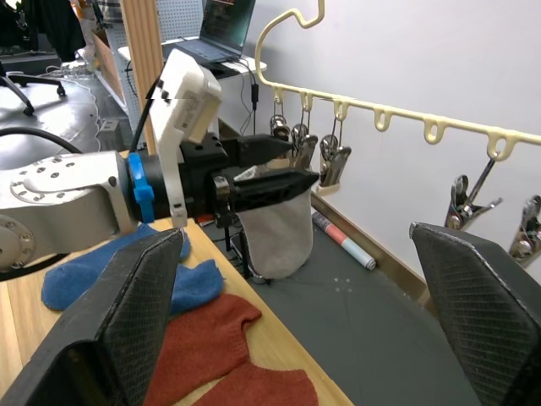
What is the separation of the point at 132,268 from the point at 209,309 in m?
0.31

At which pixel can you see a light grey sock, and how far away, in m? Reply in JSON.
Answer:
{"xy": [275, 233], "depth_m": 0.281}

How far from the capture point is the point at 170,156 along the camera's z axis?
0.672 feet

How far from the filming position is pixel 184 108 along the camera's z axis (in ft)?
0.61

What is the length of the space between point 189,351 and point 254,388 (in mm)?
73

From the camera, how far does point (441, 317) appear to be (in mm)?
89

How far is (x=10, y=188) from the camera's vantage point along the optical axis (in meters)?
0.20

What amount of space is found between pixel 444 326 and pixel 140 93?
1.717 ft

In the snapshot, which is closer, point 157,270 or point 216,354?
point 157,270

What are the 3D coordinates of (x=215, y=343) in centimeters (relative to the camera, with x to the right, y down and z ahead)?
(-5.5, 14.5, 33.2)

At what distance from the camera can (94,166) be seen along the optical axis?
0.21m

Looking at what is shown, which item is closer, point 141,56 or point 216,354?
point 216,354

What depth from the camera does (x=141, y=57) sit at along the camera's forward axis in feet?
1.61

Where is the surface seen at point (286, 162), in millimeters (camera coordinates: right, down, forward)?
(14, -32, 282)

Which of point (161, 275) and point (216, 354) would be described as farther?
point (216, 354)

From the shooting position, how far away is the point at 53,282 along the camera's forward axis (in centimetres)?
38.1

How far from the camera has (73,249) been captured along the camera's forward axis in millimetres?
212

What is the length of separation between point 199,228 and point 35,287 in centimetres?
20.8
